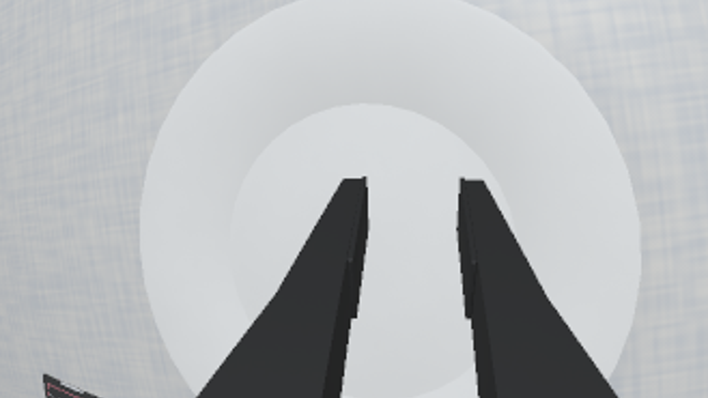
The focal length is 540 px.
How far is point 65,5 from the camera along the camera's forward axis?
317 millimetres

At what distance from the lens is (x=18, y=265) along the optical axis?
349 millimetres

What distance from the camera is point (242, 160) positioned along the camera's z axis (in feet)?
0.890

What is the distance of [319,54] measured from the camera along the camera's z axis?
248 mm

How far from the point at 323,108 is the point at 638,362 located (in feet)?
0.631

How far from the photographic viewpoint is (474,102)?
8.99 inches

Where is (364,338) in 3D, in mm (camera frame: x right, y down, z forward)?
(5, 68, 259)

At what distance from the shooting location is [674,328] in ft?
0.703

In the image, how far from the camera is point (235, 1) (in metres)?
0.273

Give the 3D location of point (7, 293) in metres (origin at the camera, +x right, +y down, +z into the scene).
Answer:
(-0.268, 0.074, 0.357)

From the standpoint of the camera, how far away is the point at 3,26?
34.2 cm

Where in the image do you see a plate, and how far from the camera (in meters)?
(414,136), 0.244 meters
